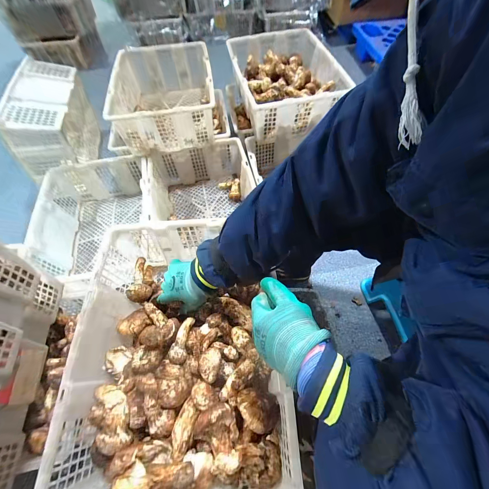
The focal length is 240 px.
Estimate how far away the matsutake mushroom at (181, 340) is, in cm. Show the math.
Endpoints: (188, 317), (176, 364)
Real size ~ 9.6 cm
Size in pixels = sqrt((188 - 176)**2 + (364 - 317)**2) = 49 px
Distance from the camera = focal length * real size / size in pixels = 240 * 9.6 / 49 = 47.0 cm
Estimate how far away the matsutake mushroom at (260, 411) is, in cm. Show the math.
Endpoints: (258, 390), (258, 434)
Real size ~ 7.2 cm
Size in pixels = 434 - 390 = 44 px
Distance from the camera = focal length * real size / size in pixels = 240 * 7.2 / 44 = 39.3 cm
